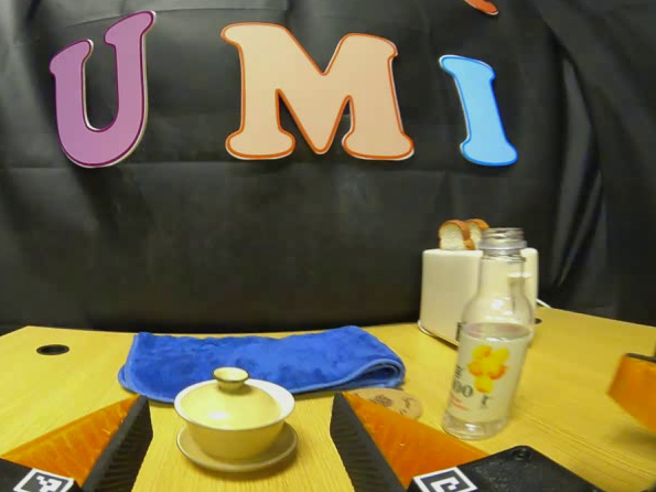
The surface at <362, 477> or the surface at <49, 128>, which one's closer?
Answer: Should be the surface at <362, 477>.
need distance the surface at <49, 128> to the surface at <150, 392>
Answer: Around 23.6 inches, point to point.
Range to the surface at <494, 374>?
Answer: Around 9.2 inches.
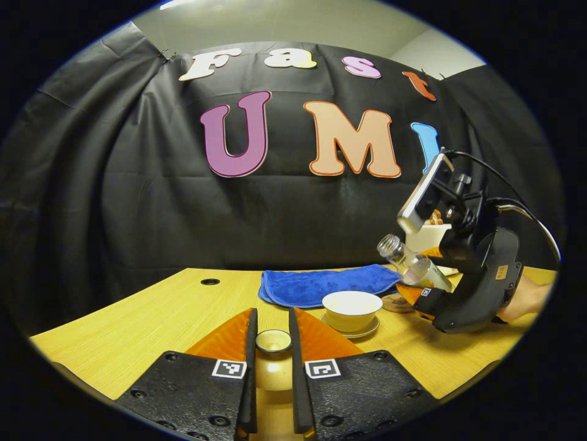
The surface at <148, 351> or the surface at <114, 221>, which one's closer?
Answer: Should be the surface at <148, 351>.
need distance the surface at <124, 302> to the surface at <154, 131>
Answer: Around 27.1 inches, point to point.
Range to the surface at <154, 131>?
Answer: Around 21.5 inches.
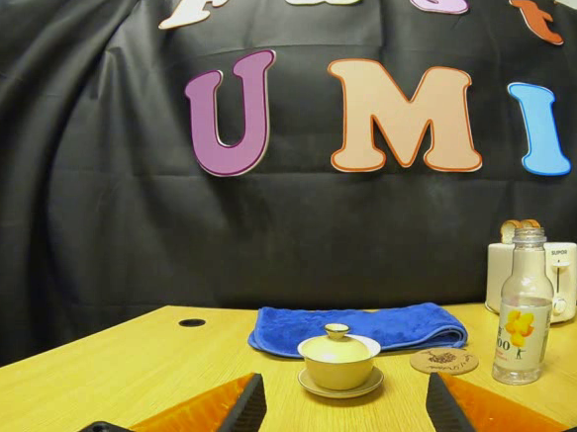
The surface at <263, 88> or the surface at <256, 195>, which one's closer?
Answer: Should be the surface at <263, 88>.
need distance the surface at <267, 345> to the surface at <144, 412>
Answer: Around 8.8 inches, point to point.
Range to the surface at <374, 381>?
Answer: Around 10.9 inches.
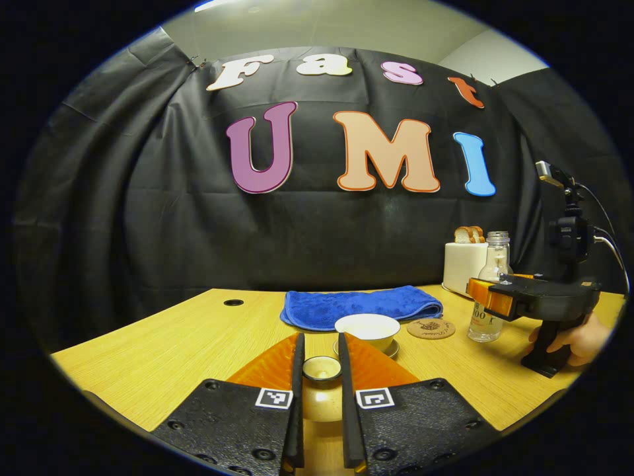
The surface at <193, 149> or the surface at <380, 377>, which one's closer?
Answer: Should be the surface at <380, 377>.
need distance the surface at <364, 253> to the surface at <380, 377>
Answer: Around 22.1 inches, point to point.
Range to the surface at <358, 371>?
Answer: Around 3.4 inches.
